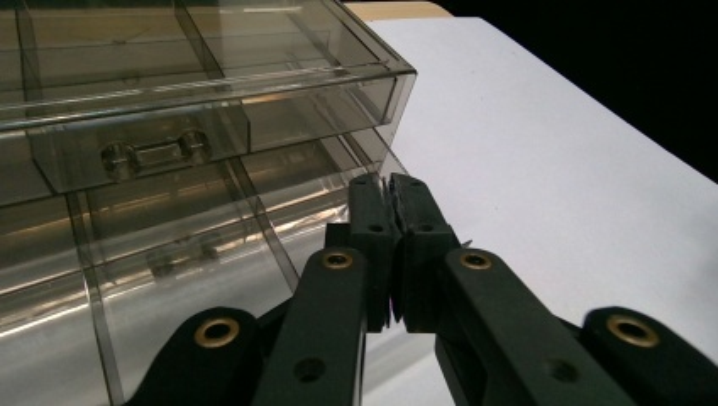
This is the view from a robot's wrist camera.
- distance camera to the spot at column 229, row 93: 0.138 meters.
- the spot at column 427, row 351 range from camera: 0.195 meters.
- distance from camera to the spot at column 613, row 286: 0.253 meters.
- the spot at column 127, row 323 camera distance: 0.172 meters.
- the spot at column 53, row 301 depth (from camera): 0.171 meters.
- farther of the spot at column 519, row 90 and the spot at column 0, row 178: The spot at column 519, row 90.
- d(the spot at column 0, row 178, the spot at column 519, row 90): 0.430 meters.
